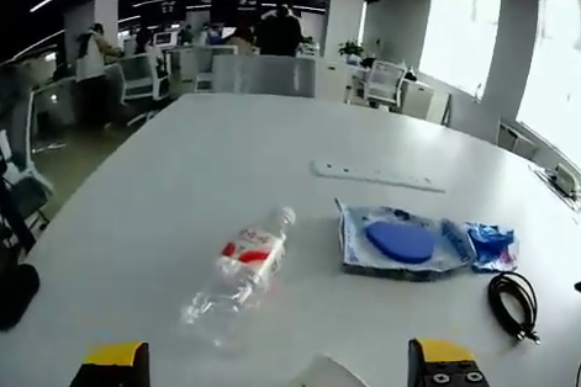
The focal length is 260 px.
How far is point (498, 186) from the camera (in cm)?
56.2
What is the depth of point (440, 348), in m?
0.083
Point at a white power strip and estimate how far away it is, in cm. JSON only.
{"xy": [322, 168], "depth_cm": 48.0}
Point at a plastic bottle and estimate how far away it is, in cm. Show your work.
Position in the image: (248, 263)
Endpoints: (218, 258), (268, 285)
Size in the image = √((268 − 218)² + (285 − 258)²) = 57 px
True size ≈ 5.1 cm
Depth = focal length × true size / size in the image = 260 × 5.1 / 57 = 23.3 cm
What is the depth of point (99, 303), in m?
0.230
